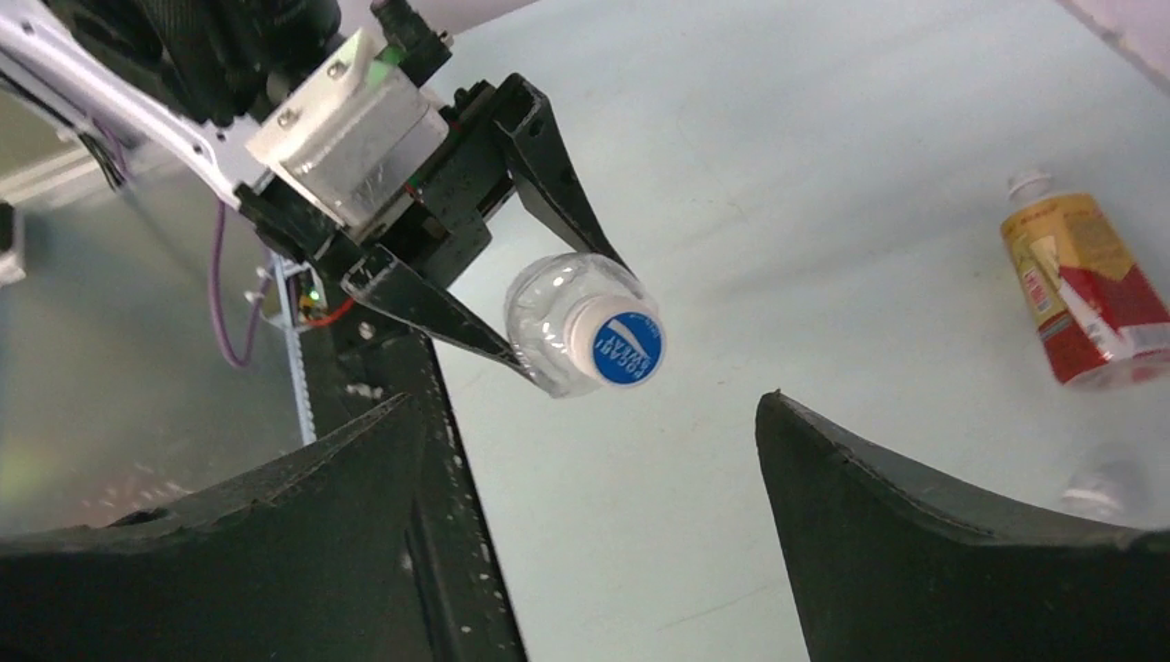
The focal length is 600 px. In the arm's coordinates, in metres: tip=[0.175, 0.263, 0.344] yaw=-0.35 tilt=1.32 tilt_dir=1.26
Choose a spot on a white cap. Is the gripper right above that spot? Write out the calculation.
White cap: at (616, 338)
Where the gripper would land: (662, 537)
Error right in the picture ≈ 0.003 m
Error up in the picture ≈ 0.032 m
Picture right, in the arm's axes = (cos(yaw), sin(yaw)) = (cos(-0.35), sin(-0.35)) = (0.939, -0.343)
Picture up, in the arm's axes = (-sin(yaw), cos(yaw)) = (0.343, 0.939)
Move = error right · picture right + error up · picture up = 0.003 · (0.939, -0.343) + 0.032 · (0.343, 0.939) = (0.014, 0.029) m
Goal = tip + move = (0.175, 0.263) + (0.014, 0.029) = (0.189, 0.292) m
Length of the move = √(0.014² + 0.029²) = 0.032 m
Lined up (within 0.02 m)? 0.032 ≥ 0.02, so no
